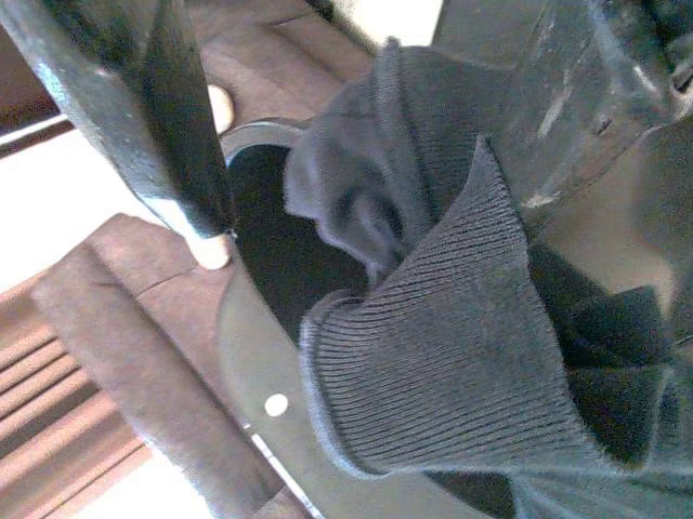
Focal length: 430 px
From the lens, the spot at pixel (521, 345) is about 7.7 cm away.
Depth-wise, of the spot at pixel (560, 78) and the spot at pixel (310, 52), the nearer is the spot at pixel (560, 78).
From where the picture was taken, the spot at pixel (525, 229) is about 7.8 cm away.
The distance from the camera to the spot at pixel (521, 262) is 7.3 cm.
